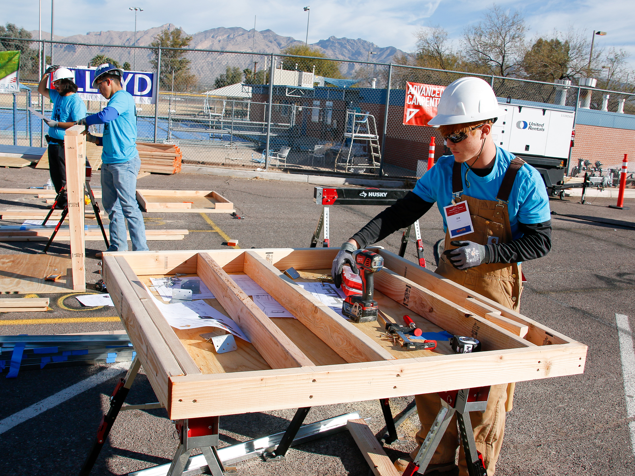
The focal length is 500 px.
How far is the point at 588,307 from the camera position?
6.13 m

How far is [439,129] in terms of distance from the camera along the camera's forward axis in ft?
9.18

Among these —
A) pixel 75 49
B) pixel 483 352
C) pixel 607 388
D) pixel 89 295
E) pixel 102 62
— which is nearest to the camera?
pixel 483 352

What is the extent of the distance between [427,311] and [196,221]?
6.63 meters

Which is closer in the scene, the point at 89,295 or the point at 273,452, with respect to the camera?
the point at 273,452

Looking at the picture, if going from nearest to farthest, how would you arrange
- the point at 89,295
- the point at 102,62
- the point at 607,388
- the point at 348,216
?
the point at 607,388, the point at 89,295, the point at 348,216, the point at 102,62

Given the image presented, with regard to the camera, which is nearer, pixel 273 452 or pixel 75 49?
pixel 273 452

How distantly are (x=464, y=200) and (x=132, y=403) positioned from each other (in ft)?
8.55

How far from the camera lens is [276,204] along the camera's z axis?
35.7ft

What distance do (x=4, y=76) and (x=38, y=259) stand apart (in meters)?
9.97

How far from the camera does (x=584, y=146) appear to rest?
66.5ft

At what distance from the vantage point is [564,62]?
40.2 meters

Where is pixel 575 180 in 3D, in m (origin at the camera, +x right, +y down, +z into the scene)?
(9.04, -2.00, 17.35)

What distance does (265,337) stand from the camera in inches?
83.5

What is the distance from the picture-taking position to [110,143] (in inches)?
223

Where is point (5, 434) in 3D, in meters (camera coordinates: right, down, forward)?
(-1.88, 1.19, 3.06)

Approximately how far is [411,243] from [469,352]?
256 inches

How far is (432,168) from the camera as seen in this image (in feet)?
10.2

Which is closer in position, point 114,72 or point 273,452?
point 273,452

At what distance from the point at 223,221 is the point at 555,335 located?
728 cm

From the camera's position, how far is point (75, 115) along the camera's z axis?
7548mm

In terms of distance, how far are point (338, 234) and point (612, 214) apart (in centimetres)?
872

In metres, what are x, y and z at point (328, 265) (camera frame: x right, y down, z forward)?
(0.07, 0.19, 3.50)
